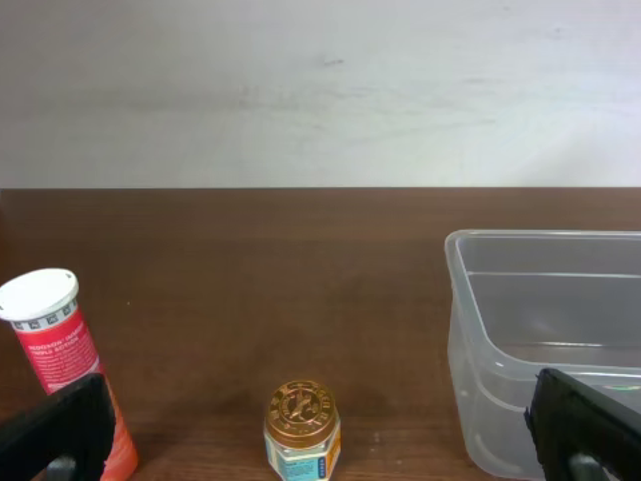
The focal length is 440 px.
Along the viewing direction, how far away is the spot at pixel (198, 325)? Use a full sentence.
From where the picture was taken, the spot at pixel (198, 325) is about 38.6 cm away.
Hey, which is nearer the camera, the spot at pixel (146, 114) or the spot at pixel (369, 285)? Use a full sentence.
Measured from the camera, the closer of the spot at pixel (146, 114) and the spot at pixel (369, 285) is the spot at pixel (369, 285).
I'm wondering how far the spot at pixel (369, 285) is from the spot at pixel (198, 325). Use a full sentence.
The straight-line distance between the spot at pixel (198, 325) and the spot at pixel (369, 285) is 16.5 cm.
